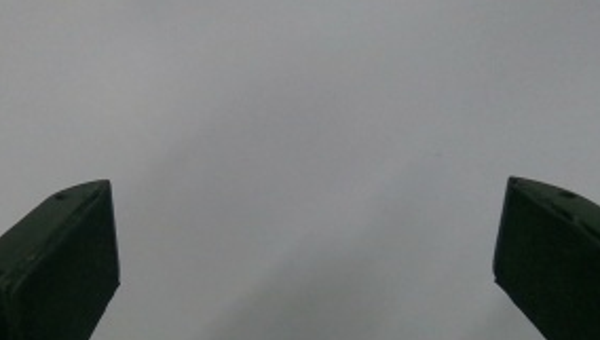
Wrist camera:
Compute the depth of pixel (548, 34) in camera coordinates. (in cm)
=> It's 18.4 cm away.
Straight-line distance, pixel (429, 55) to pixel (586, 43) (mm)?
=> Around 56 mm, point to point.
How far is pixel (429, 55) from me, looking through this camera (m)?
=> Looks like 0.185 m.
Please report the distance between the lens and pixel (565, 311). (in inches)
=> Roughly 3.2 in from the viewpoint.
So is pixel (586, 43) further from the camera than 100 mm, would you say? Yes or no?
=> Yes.
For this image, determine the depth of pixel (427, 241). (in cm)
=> Maybe 14.7 cm.
